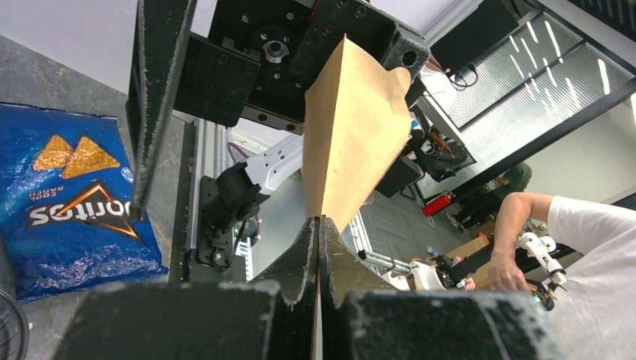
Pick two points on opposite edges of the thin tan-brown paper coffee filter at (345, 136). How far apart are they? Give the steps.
Physical size: about 5.4 cm
Edge pixels: (305, 116), (393, 160)
Size in pixels = sqrt((393 - 305)^2 + (160 - 116)^2) = 98 px
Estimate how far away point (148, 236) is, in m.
0.489
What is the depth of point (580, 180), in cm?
360.9
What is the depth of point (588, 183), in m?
3.564
